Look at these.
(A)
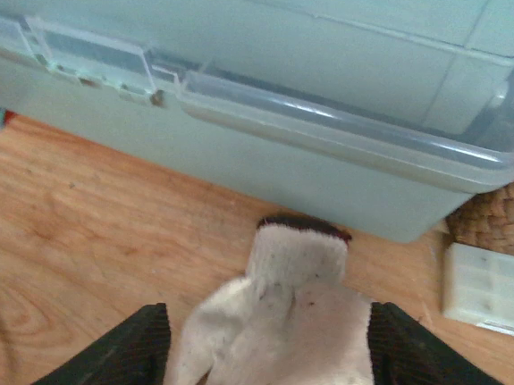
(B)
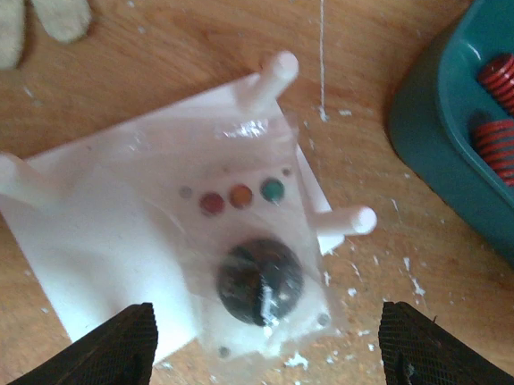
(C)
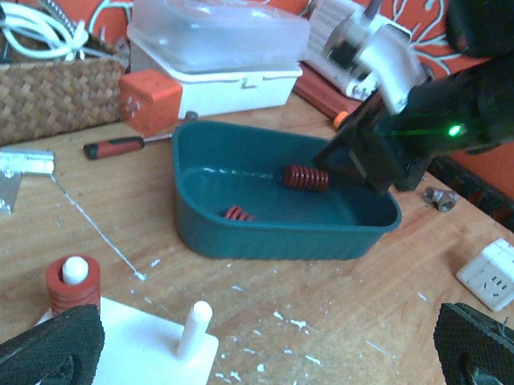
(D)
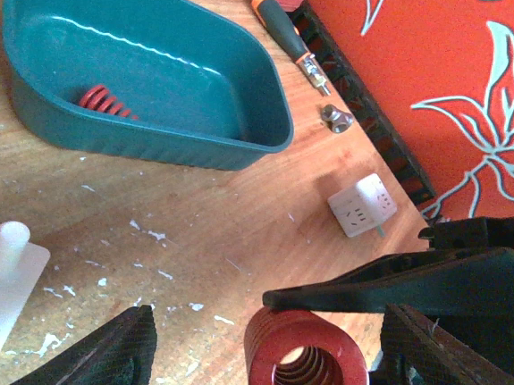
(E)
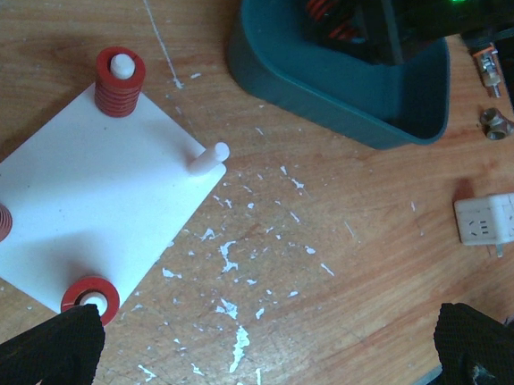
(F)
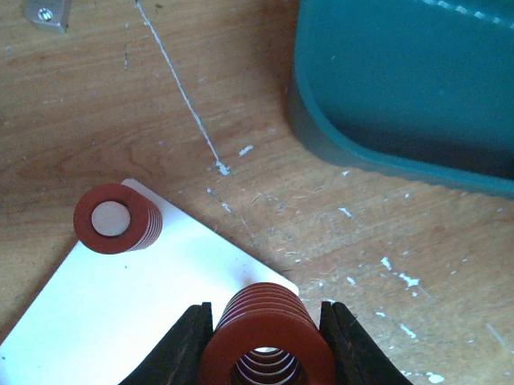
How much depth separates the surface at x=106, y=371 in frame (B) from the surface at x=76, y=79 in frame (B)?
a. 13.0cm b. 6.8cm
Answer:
a.
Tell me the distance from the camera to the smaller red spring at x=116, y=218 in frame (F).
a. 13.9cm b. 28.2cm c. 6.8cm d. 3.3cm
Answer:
a.
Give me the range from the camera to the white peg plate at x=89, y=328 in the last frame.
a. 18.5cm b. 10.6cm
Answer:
a.
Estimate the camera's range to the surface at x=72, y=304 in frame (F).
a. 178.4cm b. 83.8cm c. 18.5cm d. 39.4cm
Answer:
c.
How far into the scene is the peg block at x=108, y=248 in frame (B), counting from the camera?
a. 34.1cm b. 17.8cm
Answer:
b.
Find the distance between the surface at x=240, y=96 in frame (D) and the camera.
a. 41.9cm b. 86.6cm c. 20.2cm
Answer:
a.
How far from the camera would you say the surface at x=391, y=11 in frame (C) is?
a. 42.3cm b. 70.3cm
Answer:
b.
